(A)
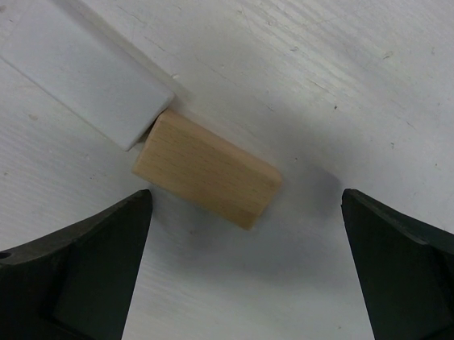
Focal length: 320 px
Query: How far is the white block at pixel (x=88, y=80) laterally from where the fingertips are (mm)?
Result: 61 millimetres left.
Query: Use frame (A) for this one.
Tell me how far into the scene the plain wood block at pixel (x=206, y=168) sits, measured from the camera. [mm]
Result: About 131 millimetres.
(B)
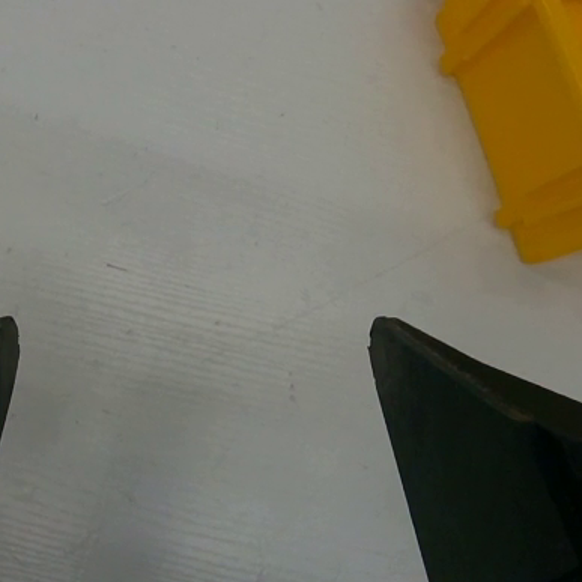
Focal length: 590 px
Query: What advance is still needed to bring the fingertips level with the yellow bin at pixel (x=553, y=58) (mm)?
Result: About 133 millimetres.
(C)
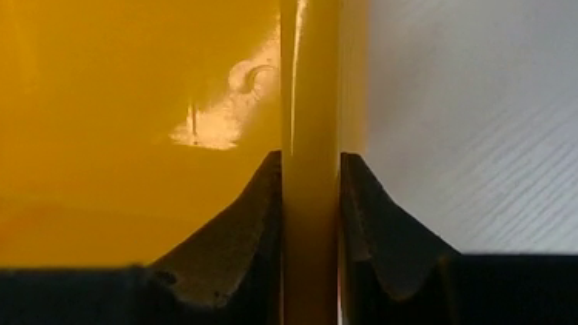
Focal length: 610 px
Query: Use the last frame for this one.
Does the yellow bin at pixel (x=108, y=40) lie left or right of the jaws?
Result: Left.
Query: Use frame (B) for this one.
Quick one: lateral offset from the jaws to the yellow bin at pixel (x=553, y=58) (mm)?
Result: 146 millimetres right.
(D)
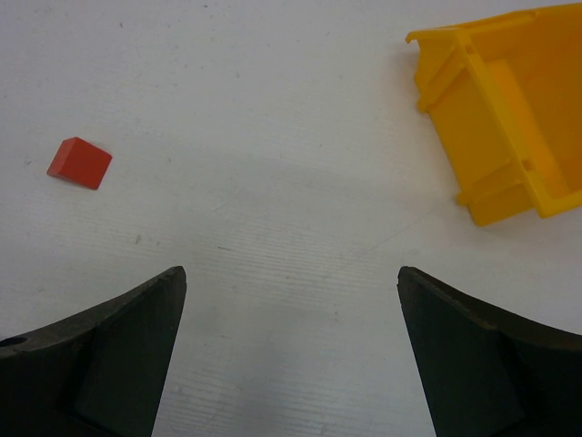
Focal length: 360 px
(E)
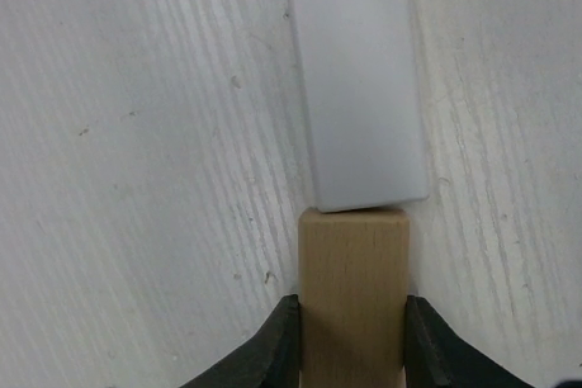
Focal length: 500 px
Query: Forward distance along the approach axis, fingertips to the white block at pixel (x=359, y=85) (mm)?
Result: About 28 millimetres.
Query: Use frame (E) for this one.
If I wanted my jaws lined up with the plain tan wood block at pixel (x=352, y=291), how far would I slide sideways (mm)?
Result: 1 millimetre left.
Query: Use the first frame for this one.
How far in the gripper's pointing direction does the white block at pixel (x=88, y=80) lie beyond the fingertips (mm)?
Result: About 16 millimetres.
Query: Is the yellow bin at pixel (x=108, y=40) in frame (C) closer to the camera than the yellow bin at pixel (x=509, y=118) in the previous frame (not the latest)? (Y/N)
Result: Y.
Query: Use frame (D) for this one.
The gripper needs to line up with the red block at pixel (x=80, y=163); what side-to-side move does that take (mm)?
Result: 152 millimetres left.
